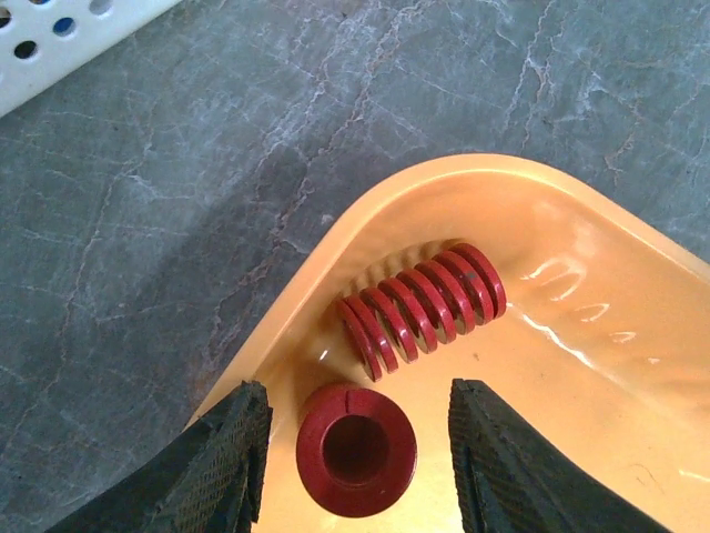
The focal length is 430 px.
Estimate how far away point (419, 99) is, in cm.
18.6
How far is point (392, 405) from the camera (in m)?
0.11
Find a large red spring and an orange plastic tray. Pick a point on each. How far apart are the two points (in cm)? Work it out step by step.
Large red spring: pixel (452, 293), depth ≈ 13.4 cm
Orange plastic tray: pixel (597, 350), depth ≈ 16.5 cm
Difference across the image ≈ 6.7 cm
Depth difference = 16.5 − 13.4 = 3.1 cm
Distance = √(difference across the image² + depth difference²) = √(6.7² + 3.1²) = 7.4 cm
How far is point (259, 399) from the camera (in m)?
0.09
